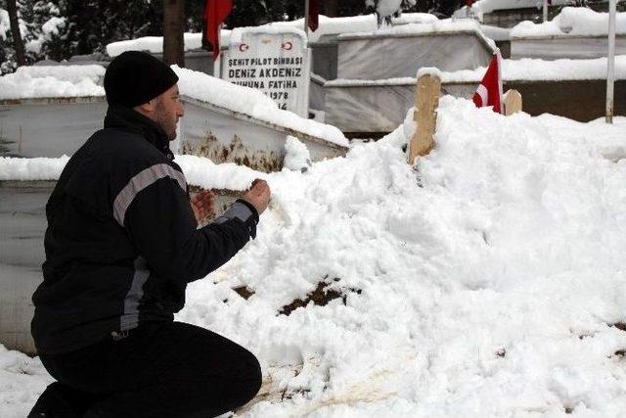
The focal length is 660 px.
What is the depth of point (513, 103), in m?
5.766
